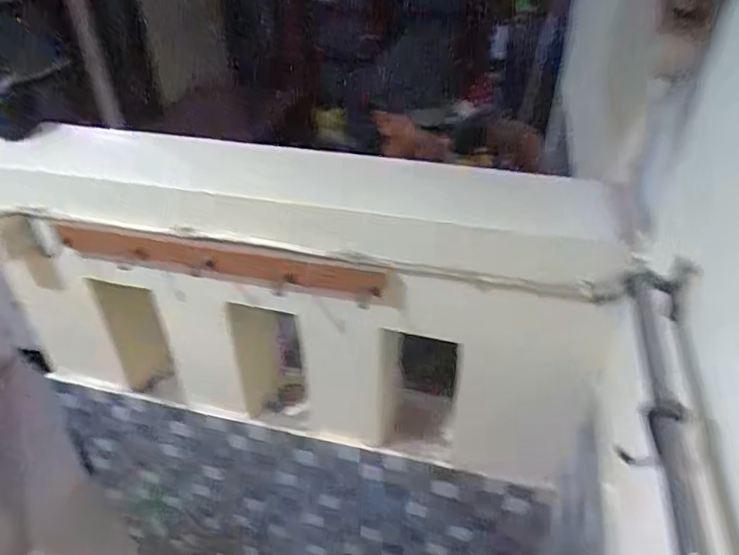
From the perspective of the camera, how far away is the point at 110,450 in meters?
1.144

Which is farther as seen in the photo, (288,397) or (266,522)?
(266,522)

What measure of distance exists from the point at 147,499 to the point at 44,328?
0.502 meters

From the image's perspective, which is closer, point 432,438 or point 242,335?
point 242,335

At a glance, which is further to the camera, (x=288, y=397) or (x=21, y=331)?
(x=21, y=331)

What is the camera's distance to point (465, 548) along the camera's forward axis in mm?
1004

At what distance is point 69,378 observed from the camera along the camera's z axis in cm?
102.6

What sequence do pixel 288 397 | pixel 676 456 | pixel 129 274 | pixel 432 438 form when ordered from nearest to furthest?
pixel 676 456
pixel 129 274
pixel 432 438
pixel 288 397

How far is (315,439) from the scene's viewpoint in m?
0.940

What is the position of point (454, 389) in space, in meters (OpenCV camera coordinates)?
(0.130, 0.171, 0.833)

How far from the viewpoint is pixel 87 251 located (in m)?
0.789

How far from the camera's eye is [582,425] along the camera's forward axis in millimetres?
813

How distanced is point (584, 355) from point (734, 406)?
0.327m

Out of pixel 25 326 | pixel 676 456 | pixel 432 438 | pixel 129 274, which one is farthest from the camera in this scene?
pixel 25 326

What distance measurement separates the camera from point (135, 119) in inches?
35.46

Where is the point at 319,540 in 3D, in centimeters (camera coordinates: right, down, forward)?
(-10.4, 55.0, 113.8)

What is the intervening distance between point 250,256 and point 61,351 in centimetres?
51.8

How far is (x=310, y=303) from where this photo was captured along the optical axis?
752 mm

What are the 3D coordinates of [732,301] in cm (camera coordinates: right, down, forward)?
(50.1, 3.3, 75.0)

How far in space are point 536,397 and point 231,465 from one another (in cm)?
60.4

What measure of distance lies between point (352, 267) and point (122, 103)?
1.656 feet

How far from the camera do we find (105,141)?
841 mm

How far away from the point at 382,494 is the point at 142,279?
558 mm
